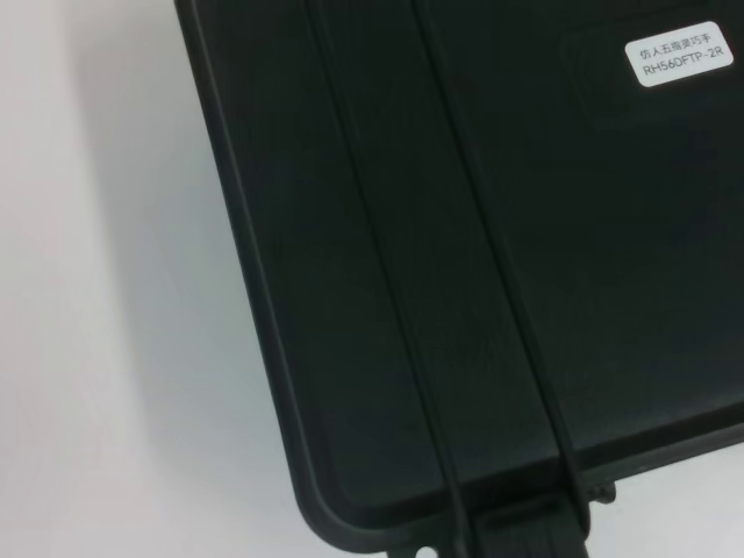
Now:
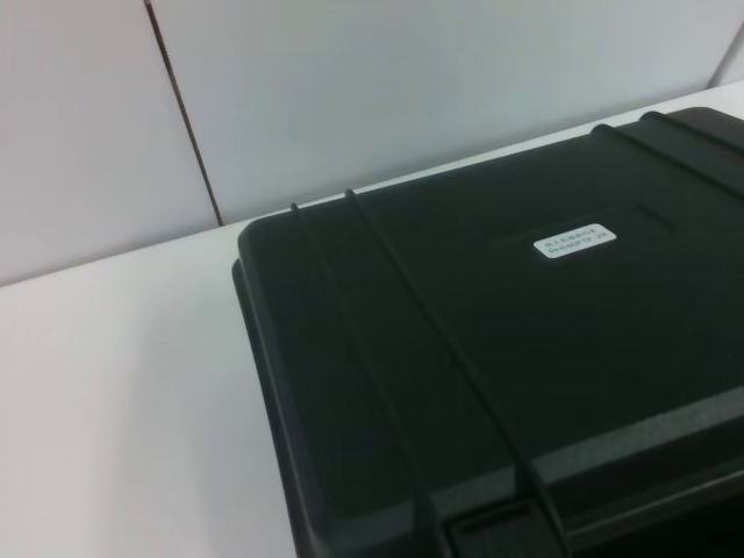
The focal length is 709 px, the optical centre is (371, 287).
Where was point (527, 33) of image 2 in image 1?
out of view
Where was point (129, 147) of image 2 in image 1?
out of view
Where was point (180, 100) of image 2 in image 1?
out of view
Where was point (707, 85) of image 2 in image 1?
out of view
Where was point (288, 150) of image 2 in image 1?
out of view
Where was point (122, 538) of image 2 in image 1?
out of view
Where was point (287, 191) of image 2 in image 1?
out of view
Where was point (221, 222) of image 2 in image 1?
out of view
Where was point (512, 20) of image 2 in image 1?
out of view
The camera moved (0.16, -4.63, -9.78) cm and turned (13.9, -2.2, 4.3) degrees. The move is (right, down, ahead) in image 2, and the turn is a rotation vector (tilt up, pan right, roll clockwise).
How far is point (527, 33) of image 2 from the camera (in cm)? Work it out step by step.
In image 1: out of view, so can't triangulate
Depth ~ 40.6 cm
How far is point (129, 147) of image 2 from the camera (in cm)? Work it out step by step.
In image 1: out of view, so can't triangulate
Depth ~ 36.1 cm
